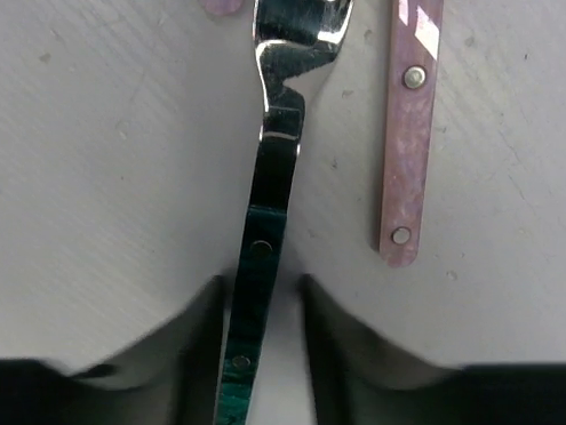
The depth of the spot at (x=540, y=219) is 14.1 centimeters.
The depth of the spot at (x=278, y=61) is 11.9 centimeters.
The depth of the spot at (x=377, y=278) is 15.0 centimeters.
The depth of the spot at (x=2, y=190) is 13.5 centimeters.
